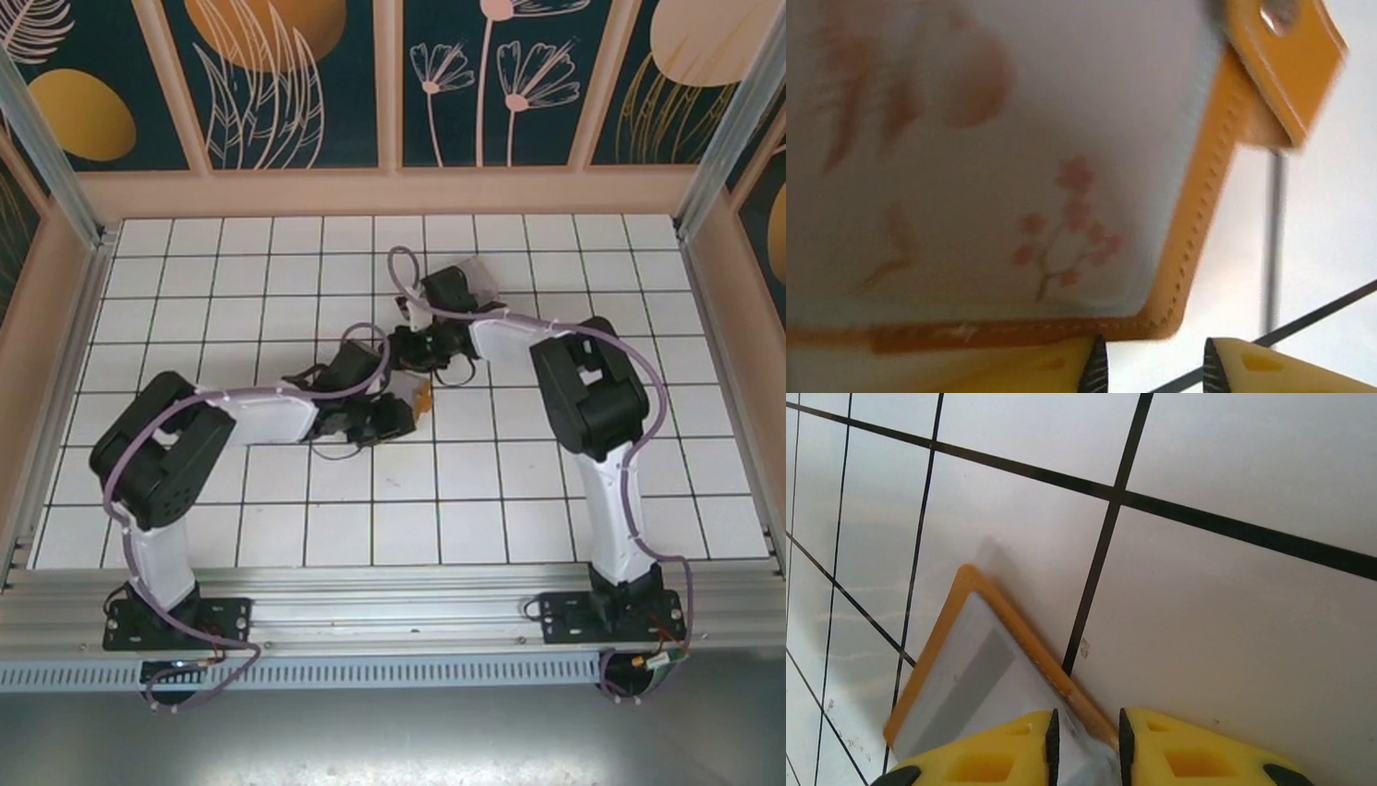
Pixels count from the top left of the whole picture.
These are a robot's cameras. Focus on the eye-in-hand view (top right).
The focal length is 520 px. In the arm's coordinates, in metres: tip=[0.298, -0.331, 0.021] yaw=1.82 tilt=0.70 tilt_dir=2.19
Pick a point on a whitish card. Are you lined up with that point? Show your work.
Whitish card: at (994, 77)
Where the gripper would land if lowered straight down: (1122, 336)
Error right in the picture: about -0.022 m
Error up in the picture: about 0.051 m
Picture right, in the arm's axes = (cos(yaw), sin(yaw)) = (cos(1.82), sin(1.82)) = (-0.247, 0.969)
Picture up, in the arm's axes = (-sin(yaw), cos(yaw)) = (-0.969, -0.247)
Move = error right * picture right + error up * picture up = -0.022 * (-0.247, 0.969) + 0.051 * (-0.969, -0.247) = (-0.044, -0.034) m
New position = tip + move = (0.298, -0.331) + (-0.044, -0.034) = (0.254, -0.365) m
Length of the move = sqrt((-0.044)^2 + (-0.034)^2) = 0.056 m
Lined up (within 0.02 m)? 0.056 >= 0.02, so no
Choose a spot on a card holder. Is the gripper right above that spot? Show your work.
Card holder: at (1201, 182)
Where the gripper would land if lowered straight down: (1122, 336)
Error right in the picture: about 0.020 m
Error up in the picture: about 0.029 m
Picture right, in the arm's axes = (cos(yaw), sin(yaw)) = (cos(1.82), sin(1.82)) = (-0.247, 0.969)
Picture up, in the arm's axes = (-sin(yaw), cos(yaw)) = (-0.969, -0.247)
Move = error right * picture right + error up * picture up = 0.020 * (-0.247, 0.969) + 0.029 * (-0.969, -0.247) = (-0.033, 0.012) m
New position = tip + move = (0.298, -0.331) + (-0.033, 0.012) = (0.265, -0.319) m
Length of the move = sqrt((-0.033)^2 + 0.012^2) = 0.035 m
Lined up (within 0.02 m)? 0.035 >= 0.02, so no
